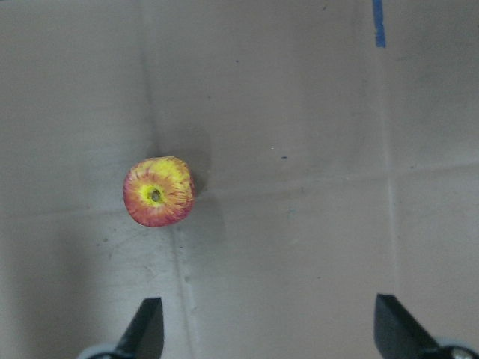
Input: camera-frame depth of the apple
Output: 318 millimeters.
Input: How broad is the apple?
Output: 65 millimeters.
